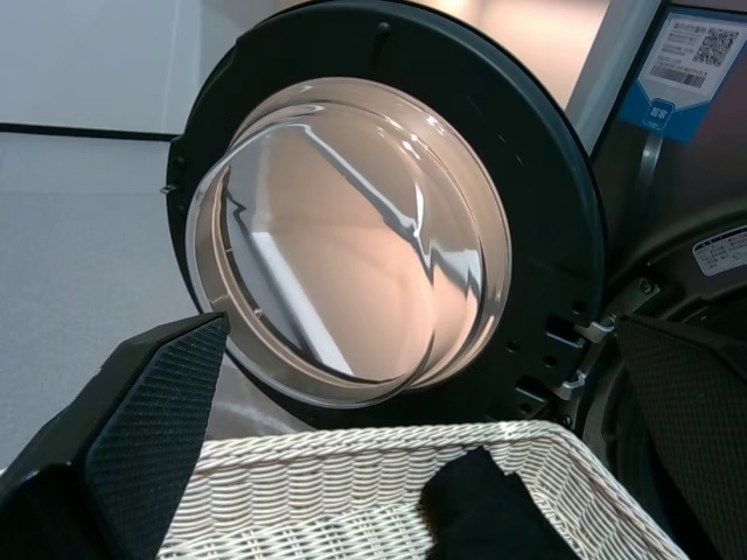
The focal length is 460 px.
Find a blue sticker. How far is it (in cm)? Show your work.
Location: (688, 58)
Opposite edges: (649, 51), (720, 87)
Apparent span = sqrt((720 - 649)^2 + (87 - 51)^2) = 80 px
Actual span: about 5.6 cm
Distance = focal length * actual span / apparent span = 460 * 5.6 / 80 = 32.2 cm
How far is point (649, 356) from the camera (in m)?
0.090
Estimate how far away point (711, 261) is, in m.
0.317
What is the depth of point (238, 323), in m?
0.453
